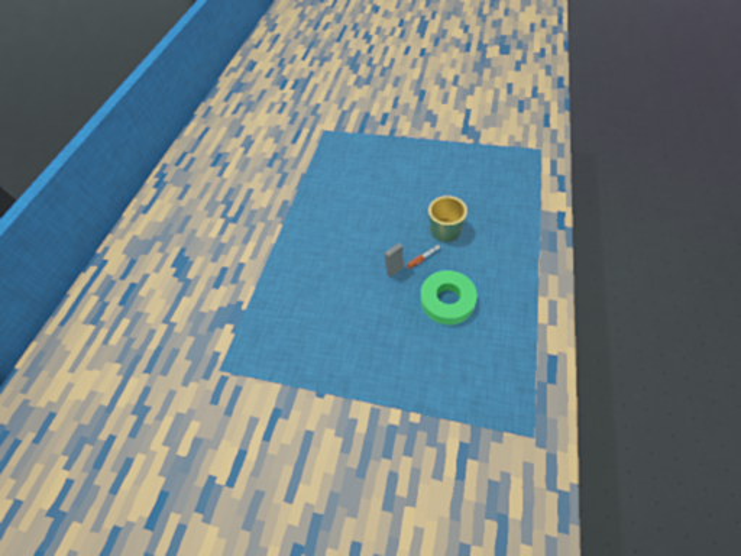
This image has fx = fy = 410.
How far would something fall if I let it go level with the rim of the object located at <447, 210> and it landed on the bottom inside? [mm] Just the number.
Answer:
41
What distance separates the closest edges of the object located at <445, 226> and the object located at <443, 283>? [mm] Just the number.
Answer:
60
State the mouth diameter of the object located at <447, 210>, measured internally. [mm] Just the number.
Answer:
46
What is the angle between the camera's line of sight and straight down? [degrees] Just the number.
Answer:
33
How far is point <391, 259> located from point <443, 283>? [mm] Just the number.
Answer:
74
